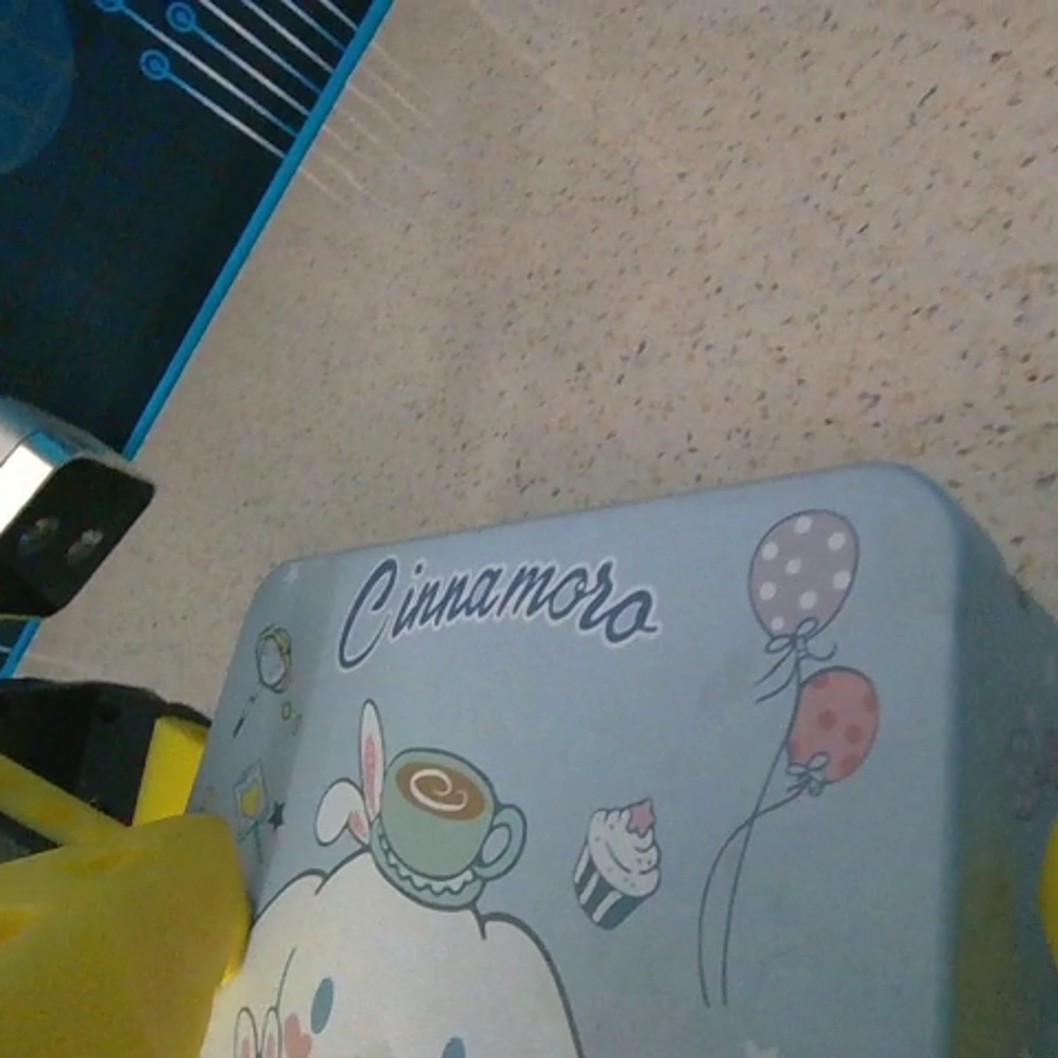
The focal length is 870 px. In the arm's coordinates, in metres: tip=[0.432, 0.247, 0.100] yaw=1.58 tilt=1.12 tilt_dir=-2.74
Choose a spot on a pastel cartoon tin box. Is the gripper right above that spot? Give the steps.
Pastel cartoon tin box: pixel (697, 776)
Where the gripper would land: (702, 872)
Error right in the image ≈ 0.000 m
Error up in the image ≈ 0.011 m
Image right, in the arm's axes = (cos(yaw), sin(yaw)) = (cos(1.58), sin(1.58)) = (-0.009, 1.000)
Image up, in the arm's axes = (-sin(yaw), cos(yaw)) = (-1.000, -0.009)
Move = error right × image right + error up × image up = 0.000 × (-0.009, 1.000) + 0.011 × (-1.000, -0.009) = (-0.011, 0.000) m
New position = tip + move = (0.432, 0.247) + (-0.011, 0.000) = (0.421, 0.247) m
Length of the move = √((-0.011)² + 0.000²) = 0.011 m
Lined up (within 0.02 m)? 0.011 < 0.02, so yes
